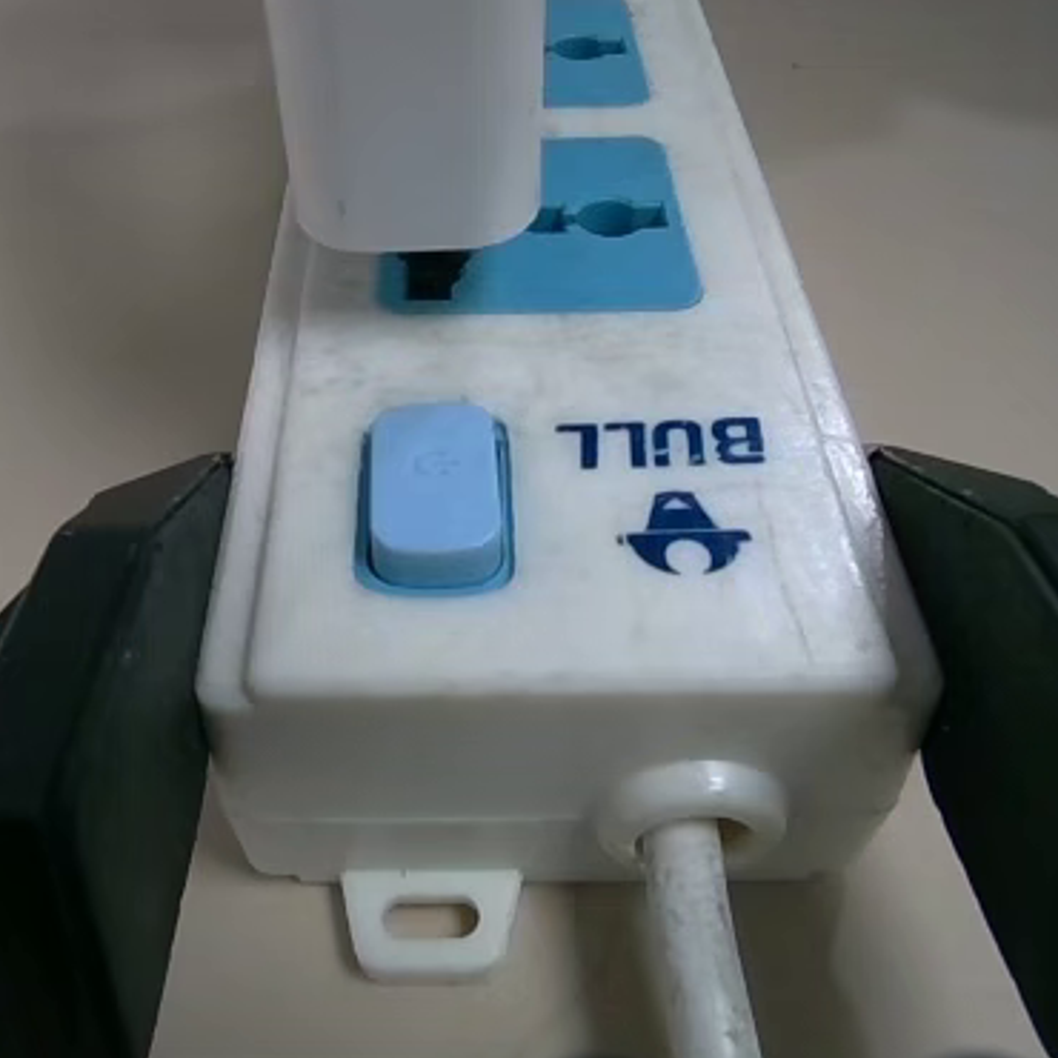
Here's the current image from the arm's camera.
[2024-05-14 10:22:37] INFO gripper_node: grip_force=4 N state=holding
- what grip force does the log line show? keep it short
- 4 N
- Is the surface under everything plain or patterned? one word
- Plain
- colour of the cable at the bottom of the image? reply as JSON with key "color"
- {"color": "white"}
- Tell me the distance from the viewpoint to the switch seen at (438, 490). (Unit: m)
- 0.091 m
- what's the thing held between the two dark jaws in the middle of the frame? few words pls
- a power strip
